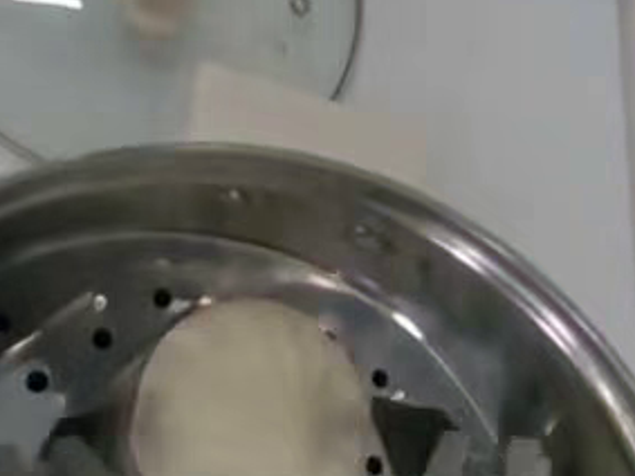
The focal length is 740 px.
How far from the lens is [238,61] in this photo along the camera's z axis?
445 mm

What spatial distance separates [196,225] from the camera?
0.828ft

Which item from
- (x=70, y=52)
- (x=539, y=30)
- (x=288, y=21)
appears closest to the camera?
(x=70, y=52)

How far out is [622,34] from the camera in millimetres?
583

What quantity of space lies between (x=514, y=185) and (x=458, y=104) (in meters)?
0.065

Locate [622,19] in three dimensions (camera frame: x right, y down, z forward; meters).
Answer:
(0.224, -0.163, 0.587)

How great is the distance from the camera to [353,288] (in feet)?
0.867

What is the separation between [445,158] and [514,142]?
0.186 ft

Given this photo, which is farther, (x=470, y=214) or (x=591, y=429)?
(x=470, y=214)

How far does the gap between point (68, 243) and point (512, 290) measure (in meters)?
0.149

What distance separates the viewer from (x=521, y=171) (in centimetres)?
51.2

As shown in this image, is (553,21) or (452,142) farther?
(553,21)

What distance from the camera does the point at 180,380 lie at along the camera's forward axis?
0.799 feet

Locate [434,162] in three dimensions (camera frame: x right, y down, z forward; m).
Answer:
(0.072, -0.048, 0.487)

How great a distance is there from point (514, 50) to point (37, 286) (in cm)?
40.2

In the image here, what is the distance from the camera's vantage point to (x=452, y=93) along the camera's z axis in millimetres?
506

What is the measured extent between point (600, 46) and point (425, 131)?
6.74 inches

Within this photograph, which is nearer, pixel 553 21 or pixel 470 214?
pixel 470 214

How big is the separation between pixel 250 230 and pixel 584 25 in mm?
408

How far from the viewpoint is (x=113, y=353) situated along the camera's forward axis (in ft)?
0.808

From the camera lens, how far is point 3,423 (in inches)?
9.21

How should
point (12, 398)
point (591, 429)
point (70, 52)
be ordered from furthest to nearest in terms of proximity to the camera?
point (70, 52) > point (591, 429) > point (12, 398)

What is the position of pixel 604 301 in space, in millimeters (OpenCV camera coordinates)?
(186, 42, 513)
